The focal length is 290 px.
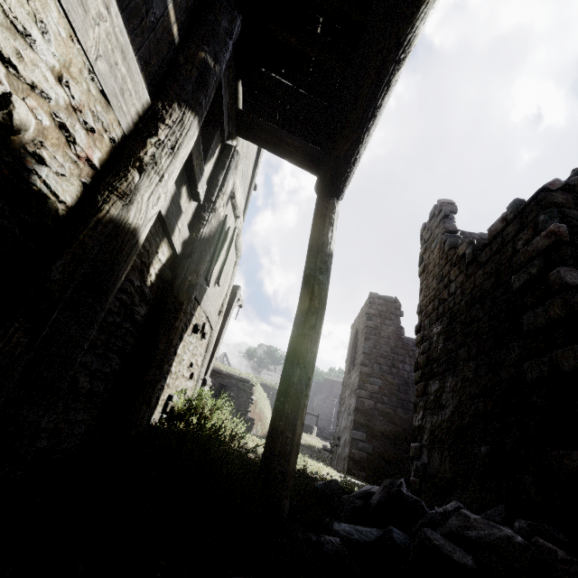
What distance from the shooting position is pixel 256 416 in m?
18.4

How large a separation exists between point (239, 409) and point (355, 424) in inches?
273

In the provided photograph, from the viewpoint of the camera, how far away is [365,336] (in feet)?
57.1

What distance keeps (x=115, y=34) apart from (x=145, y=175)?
84 cm

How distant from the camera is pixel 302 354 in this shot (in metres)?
3.86

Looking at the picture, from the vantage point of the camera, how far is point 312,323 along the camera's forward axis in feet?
13.2

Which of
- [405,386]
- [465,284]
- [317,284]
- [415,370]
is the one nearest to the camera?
[317,284]

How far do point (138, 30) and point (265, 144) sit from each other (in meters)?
3.43

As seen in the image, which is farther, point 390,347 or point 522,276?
point 390,347

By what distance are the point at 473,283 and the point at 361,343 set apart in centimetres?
1134

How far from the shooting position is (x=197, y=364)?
7.80 meters

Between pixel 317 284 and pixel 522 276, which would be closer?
pixel 317 284

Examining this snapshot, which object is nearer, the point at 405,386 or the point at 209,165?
the point at 209,165

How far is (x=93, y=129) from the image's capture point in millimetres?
1912

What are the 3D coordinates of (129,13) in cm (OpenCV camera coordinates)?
(-108, -186, 195)

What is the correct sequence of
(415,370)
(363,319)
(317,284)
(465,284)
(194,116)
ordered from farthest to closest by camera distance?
1. (363,319)
2. (415,370)
3. (465,284)
4. (317,284)
5. (194,116)

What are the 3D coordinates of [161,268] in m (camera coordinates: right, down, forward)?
(-1.65, -0.26, 3.72)

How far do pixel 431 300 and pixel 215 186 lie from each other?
7.84m

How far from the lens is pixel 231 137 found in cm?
515

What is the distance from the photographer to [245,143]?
21.7 ft

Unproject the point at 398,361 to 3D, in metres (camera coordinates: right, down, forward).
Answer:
(6.33, 4.19, 16.67)

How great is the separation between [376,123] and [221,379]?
17.9 metres

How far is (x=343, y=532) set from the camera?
11.3ft
